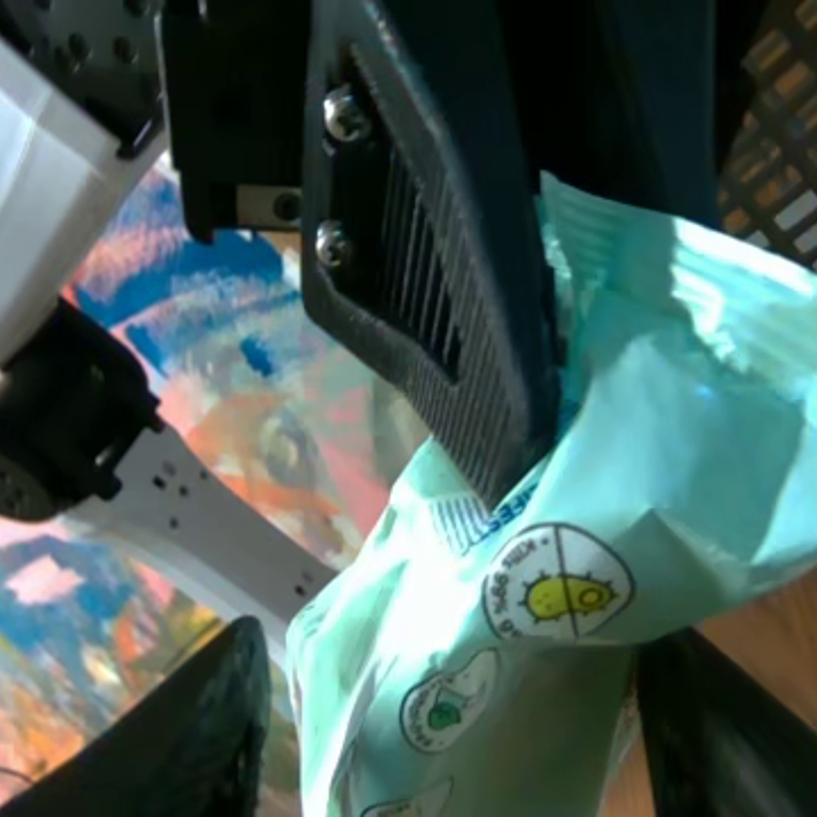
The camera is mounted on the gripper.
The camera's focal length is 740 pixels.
**Question:** How far apart are the jaw tips and the crinkled pale-green plastic packet? Give it in centimeters.
**Answer:** 5.7 cm

